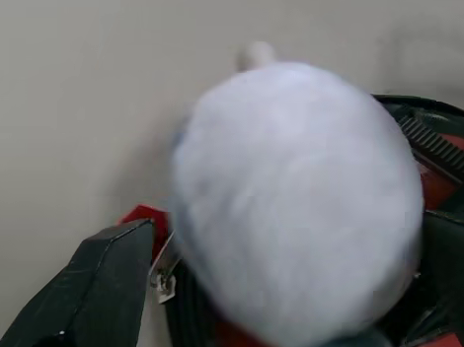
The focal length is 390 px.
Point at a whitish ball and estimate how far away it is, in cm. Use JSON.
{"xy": [297, 203], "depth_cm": 8.4}
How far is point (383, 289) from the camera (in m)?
0.09
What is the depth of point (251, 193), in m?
0.09
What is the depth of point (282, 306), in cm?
9.0
